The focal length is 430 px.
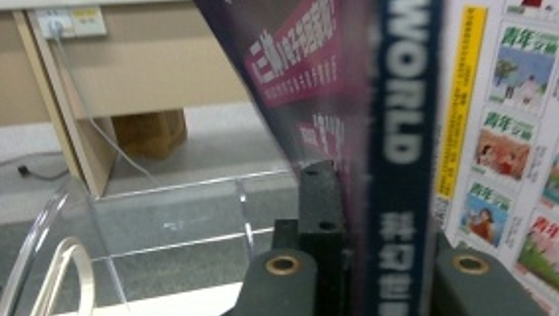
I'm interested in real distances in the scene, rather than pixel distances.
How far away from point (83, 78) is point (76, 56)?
68 mm

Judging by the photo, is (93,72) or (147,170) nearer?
(93,72)

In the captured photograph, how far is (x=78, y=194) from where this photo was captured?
0.213 meters

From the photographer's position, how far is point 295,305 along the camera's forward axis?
0.205ft

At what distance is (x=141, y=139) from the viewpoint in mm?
1789

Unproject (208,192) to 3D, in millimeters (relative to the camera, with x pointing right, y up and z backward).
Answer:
(-38, -19, -235)

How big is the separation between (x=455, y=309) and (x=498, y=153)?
13.7 cm

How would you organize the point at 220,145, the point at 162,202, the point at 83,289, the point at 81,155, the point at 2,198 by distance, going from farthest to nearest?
the point at 220,145 > the point at 2,198 > the point at 81,155 > the point at 162,202 > the point at 83,289

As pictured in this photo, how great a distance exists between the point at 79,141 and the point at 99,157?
169 mm

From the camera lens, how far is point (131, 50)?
133.2 cm

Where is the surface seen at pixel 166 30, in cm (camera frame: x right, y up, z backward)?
(-33.2, 38.0, -131.6)

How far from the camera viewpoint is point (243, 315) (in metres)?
0.061

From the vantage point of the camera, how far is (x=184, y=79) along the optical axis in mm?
1404

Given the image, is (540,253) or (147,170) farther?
(147,170)

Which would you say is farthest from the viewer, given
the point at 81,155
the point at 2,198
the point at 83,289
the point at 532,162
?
the point at 2,198

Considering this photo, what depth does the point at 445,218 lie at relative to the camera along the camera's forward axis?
21.7 cm

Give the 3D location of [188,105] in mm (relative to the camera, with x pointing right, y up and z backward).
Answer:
(-297, 173, -1453)

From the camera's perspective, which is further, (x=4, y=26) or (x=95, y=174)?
(x=95, y=174)

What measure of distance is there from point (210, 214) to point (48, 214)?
0.269 ft

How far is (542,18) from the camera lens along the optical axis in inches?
5.77

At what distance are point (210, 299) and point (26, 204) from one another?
1.518 metres

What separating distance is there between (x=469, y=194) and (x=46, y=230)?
0.184 meters

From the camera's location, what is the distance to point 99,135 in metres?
1.609
